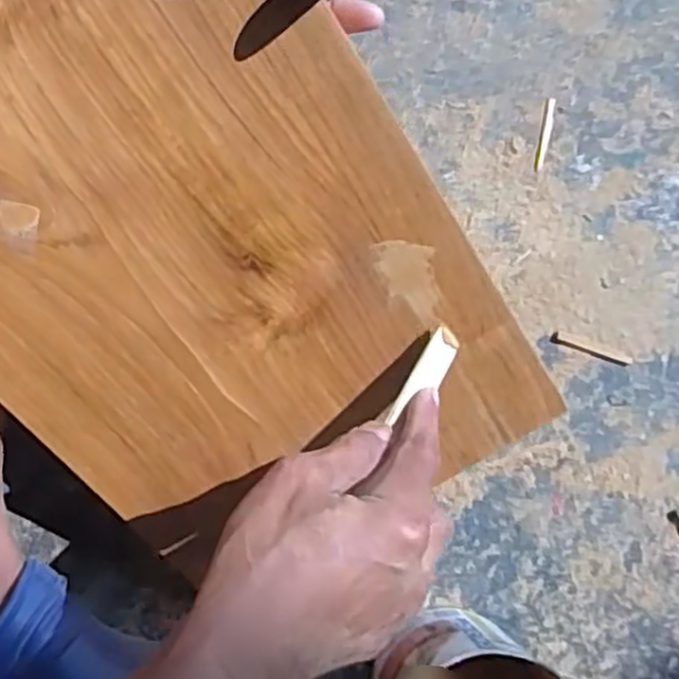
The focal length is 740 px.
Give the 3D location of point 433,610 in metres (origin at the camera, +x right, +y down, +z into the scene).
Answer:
(0.060, 0.178, 0.522)

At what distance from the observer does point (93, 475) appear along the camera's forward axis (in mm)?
425

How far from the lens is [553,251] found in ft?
1.84

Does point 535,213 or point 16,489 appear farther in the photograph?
point 535,213

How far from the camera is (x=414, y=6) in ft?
1.88

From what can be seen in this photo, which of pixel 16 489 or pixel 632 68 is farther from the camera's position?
pixel 632 68

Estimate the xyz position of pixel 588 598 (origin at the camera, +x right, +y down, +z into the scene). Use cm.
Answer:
(16.2, 16.9, 53.4)

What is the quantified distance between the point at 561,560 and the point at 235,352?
279 mm

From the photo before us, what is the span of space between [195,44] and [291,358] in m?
0.17

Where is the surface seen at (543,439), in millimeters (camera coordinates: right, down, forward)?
(139, 68, 545)

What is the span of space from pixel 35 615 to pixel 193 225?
0.757ft

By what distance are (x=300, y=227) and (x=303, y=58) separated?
8.4 centimetres

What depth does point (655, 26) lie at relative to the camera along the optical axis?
1.931ft

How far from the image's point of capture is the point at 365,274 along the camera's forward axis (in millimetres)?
392

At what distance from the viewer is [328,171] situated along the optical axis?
0.36 metres

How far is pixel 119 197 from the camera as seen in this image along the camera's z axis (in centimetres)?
34.4

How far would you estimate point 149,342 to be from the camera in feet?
1.28

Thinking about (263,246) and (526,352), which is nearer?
(263,246)

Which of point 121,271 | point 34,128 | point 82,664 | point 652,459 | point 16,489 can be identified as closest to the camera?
point 34,128

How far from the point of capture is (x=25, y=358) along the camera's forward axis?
0.38 m

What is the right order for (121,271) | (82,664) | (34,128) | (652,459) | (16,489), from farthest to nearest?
(652,459) > (16,489) > (82,664) > (121,271) > (34,128)

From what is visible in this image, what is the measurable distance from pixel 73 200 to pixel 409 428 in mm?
197

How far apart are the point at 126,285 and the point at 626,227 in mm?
379
